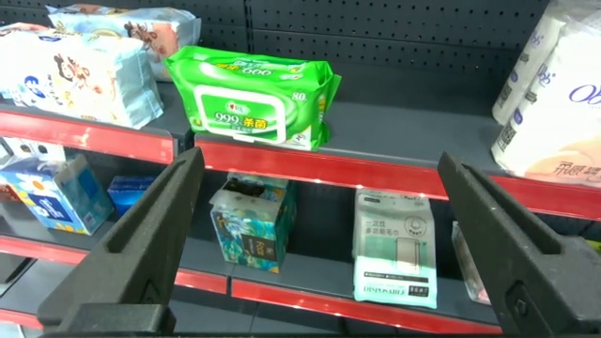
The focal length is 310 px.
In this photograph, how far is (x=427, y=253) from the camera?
2.238 feet

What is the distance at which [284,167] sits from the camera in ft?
1.42

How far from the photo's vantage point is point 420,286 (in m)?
0.65

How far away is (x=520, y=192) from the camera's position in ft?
1.26

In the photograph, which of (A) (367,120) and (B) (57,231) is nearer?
(A) (367,120)

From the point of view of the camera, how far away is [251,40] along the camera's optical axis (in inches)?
24.74

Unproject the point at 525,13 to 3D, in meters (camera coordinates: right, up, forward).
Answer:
(0.379, 0.269, 0.511)

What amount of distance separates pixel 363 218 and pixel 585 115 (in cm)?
46.4

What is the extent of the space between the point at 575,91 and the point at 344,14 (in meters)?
0.39

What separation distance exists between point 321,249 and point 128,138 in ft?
1.76

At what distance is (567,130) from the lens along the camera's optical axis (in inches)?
13.08

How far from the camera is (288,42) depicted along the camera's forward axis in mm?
621

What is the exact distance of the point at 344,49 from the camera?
1.996ft

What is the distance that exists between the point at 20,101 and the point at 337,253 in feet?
2.27

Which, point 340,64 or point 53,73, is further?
point 340,64

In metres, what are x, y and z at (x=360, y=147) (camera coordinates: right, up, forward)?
(0.084, 0.036, 0.421)

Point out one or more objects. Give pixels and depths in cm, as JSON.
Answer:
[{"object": "flat white pack", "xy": [394, 245], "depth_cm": 69.3}, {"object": "green wipes pack", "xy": [252, 94], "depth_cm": 35.5}]

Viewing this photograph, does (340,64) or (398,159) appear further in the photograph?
(340,64)
